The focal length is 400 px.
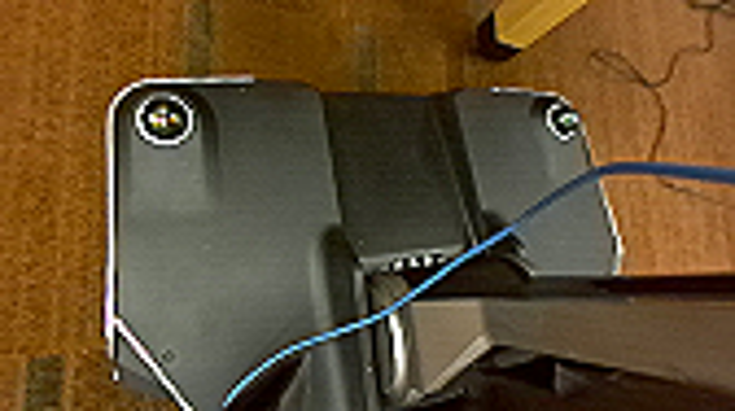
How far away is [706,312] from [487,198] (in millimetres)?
361

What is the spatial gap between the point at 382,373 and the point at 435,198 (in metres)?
0.235

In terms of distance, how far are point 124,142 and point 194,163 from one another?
0.068 m

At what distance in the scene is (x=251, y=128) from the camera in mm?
434

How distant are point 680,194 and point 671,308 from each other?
1.156 meters

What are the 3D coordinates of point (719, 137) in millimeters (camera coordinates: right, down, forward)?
(1028, -199, 1155)

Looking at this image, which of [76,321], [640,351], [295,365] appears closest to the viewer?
[295,365]

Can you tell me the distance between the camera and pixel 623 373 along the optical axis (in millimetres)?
242

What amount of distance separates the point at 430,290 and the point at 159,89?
34.2 centimetres

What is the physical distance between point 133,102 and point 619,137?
1.092m

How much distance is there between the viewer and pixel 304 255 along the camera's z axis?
0.418 metres

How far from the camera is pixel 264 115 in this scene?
0.442 metres

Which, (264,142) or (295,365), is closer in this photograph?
(295,365)

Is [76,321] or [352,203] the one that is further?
[76,321]

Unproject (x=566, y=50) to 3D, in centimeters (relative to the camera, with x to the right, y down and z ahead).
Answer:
(51.0, -39.8, 101.4)

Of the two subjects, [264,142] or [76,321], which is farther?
[76,321]

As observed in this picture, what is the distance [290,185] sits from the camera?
1.412 ft

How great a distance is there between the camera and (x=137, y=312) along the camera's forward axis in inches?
14.59

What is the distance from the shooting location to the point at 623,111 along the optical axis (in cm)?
104.8

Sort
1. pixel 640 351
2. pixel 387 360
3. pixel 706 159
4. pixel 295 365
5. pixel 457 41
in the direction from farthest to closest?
pixel 706 159 → pixel 457 41 → pixel 387 360 → pixel 640 351 → pixel 295 365

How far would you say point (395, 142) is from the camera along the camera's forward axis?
530 mm

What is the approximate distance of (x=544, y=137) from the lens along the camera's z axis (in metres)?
0.571

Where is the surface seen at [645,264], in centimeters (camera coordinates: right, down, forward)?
(70.2, 14.9, 100.0)
